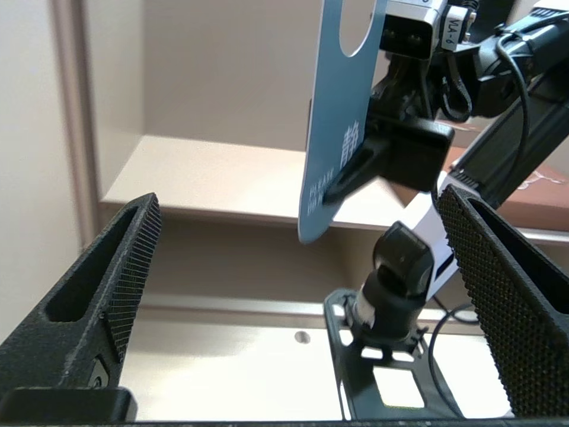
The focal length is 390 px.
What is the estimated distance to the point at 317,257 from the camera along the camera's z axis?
60.01 inches

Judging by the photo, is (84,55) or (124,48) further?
(124,48)

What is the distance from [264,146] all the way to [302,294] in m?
0.54

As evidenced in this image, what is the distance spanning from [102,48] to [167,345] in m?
0.78

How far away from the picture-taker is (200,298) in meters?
1.21

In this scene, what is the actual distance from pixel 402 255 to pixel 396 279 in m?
0.04

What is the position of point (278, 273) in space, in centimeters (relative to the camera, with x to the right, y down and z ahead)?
(-1.9, 21.4, 141.6)

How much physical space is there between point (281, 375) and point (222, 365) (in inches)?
6.77

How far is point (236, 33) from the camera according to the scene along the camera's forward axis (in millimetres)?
1194

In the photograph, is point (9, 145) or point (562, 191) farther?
point (562, 191)

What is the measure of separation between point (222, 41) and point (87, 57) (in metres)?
0.54

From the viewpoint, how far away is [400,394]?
1.646ft

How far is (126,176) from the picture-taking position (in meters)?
1.06

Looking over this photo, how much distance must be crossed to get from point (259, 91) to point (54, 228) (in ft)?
2.66

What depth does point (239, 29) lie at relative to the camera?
1.19m

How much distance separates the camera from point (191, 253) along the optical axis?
1.36 meters

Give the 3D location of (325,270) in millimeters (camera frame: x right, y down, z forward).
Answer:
(155, 212, 1477)

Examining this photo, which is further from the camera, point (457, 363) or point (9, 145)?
point (457, 363)

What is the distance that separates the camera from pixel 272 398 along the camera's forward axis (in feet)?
3.42

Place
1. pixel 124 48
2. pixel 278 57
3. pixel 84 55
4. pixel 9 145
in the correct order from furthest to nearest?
pixel 278 57
pixel 124 48
pixel 84 55
pixel 9 145

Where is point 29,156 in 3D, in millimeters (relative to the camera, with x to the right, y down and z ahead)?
(-399, -89, 591)

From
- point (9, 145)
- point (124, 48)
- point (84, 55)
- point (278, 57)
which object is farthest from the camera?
point (278, 57)

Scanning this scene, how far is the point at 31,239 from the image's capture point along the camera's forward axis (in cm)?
60.5
